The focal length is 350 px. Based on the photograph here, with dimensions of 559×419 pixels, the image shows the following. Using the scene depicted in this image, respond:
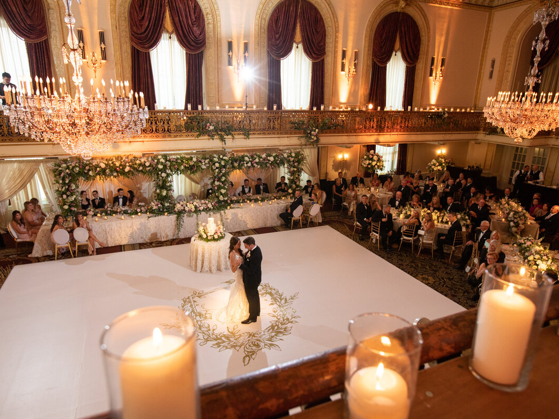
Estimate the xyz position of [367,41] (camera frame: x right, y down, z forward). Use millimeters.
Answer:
(3745, -7196, 15096)

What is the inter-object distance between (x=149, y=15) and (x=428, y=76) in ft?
41.6

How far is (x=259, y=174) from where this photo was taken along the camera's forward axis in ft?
47.8

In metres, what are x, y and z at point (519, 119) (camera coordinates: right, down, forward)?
(6.52, -2.46, 9.74)

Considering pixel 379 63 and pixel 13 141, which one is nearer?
pixel 13 141

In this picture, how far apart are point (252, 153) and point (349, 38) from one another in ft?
21.1

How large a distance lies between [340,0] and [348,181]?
7832 mm

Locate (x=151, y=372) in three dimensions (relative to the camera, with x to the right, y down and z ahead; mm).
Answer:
(-241, 305, 651)

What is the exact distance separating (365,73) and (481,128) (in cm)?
633

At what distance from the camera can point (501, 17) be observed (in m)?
16.9

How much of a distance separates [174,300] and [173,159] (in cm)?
502

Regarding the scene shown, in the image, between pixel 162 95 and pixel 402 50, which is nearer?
pixel 162 95

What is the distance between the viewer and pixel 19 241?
9.50 metres

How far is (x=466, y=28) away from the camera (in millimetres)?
16977

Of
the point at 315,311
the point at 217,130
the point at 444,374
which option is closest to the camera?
the point at 444,374

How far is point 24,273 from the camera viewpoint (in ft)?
27.1

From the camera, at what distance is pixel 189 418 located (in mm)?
708

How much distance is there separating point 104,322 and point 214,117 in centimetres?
730

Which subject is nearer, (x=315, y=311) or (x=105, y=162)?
(x=315, y=311)

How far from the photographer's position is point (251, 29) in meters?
13.0

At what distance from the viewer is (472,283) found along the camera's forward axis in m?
8.42

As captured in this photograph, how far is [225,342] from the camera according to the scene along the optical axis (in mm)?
6038

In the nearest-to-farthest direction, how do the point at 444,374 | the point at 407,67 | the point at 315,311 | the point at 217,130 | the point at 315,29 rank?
the point at 444,374 < the point at 315,311 < the point at 217,130 < the point at 315,29 < the point at 407,67
